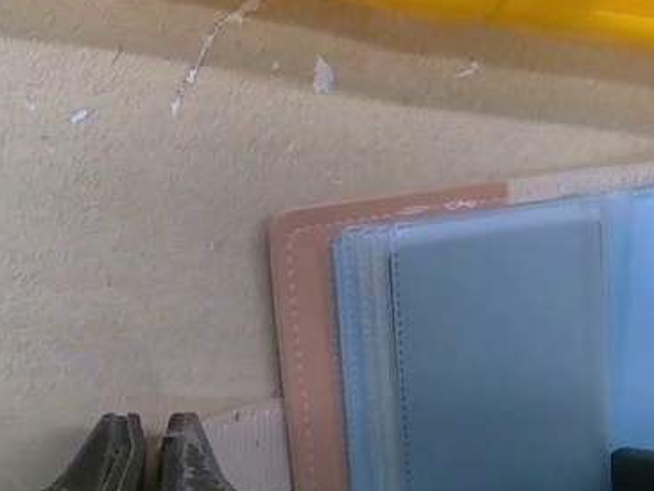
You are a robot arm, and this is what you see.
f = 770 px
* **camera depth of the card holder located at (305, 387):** 16.9 cm
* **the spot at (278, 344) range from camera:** 16.8 cm
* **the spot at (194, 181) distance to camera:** 15.9 cm
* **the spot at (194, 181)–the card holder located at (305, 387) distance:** 5.1 cm
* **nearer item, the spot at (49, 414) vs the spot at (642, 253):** the spot at (49, 414)
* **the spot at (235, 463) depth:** 16.6 cm
